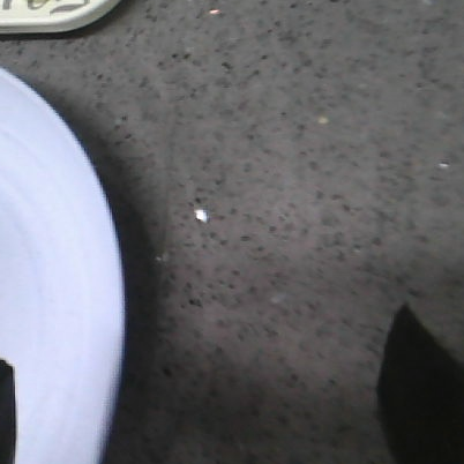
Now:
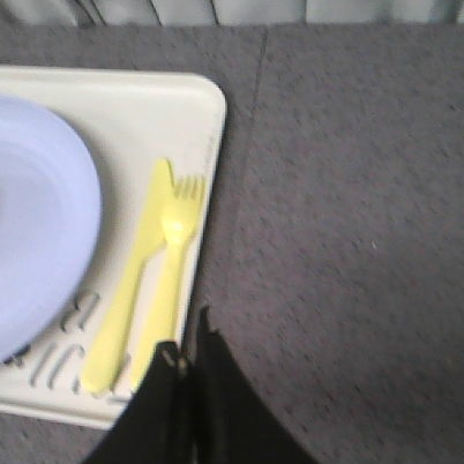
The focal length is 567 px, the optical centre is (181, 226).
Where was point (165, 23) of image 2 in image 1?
out of view
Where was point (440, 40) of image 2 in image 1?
out of view
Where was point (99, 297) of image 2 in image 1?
out of view
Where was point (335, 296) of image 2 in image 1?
out of view
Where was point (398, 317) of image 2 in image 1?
out of view
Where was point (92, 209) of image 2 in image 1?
out of view
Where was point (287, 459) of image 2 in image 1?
on the gripper
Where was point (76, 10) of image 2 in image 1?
out of view
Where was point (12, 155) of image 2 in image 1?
out of view
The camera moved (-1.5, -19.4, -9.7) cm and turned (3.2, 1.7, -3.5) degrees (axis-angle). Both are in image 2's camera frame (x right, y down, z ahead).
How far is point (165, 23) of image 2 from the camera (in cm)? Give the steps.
In image 1: out of view, so can't triangulate
Depth ≈ 47.1 cm
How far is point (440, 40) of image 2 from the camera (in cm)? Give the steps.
In image 1: out of view, so can't triangulate
Depth ≈ 42.5 cm
